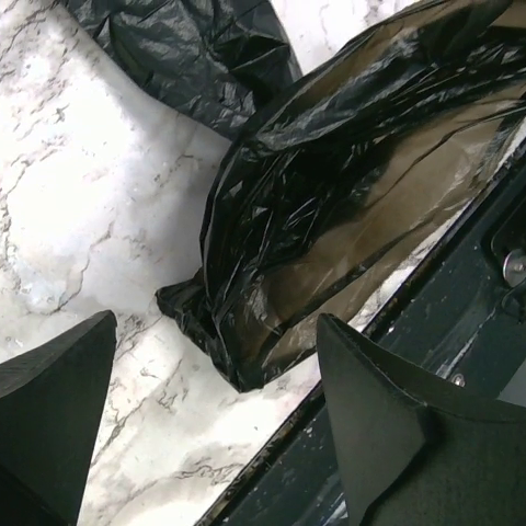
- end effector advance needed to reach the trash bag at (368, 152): 2.4 inches
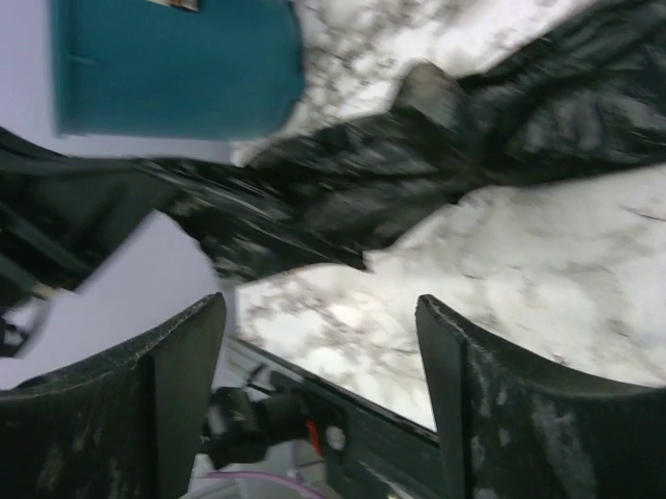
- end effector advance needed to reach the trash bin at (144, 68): 12.9 inches
